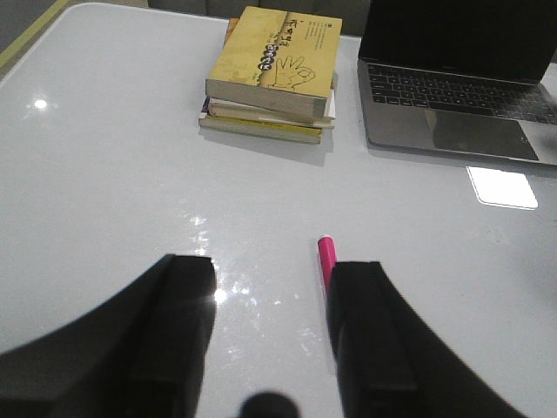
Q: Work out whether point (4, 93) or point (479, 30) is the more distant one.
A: point (479, 30)
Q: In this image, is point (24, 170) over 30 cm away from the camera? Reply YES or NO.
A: YES
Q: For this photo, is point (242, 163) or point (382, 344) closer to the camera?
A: point (382, 344)
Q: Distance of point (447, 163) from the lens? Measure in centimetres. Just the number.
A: 53.9
